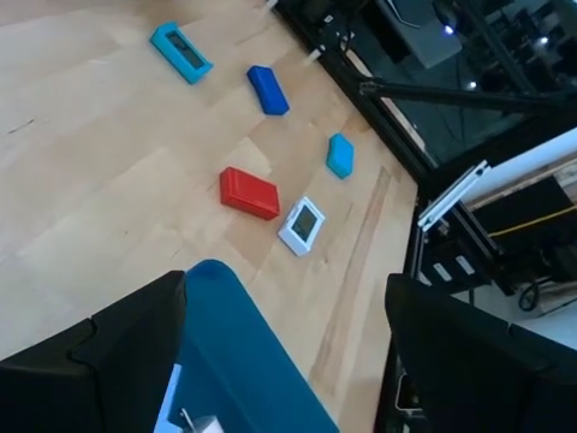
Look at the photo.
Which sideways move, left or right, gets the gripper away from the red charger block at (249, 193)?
right
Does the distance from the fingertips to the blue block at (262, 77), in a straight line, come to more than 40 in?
no
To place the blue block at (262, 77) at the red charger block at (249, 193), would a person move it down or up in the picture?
down
